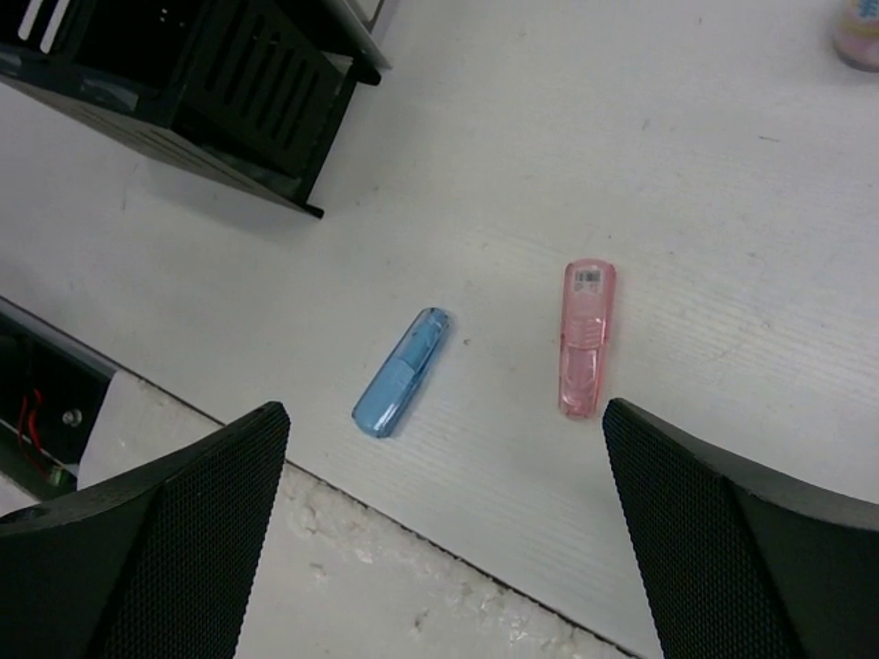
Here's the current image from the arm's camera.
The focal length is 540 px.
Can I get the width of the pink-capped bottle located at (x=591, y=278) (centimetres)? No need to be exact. 2 cm.
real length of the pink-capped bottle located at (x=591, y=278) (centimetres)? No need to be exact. 9 cm.
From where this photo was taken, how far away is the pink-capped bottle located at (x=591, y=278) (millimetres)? 289 mm.
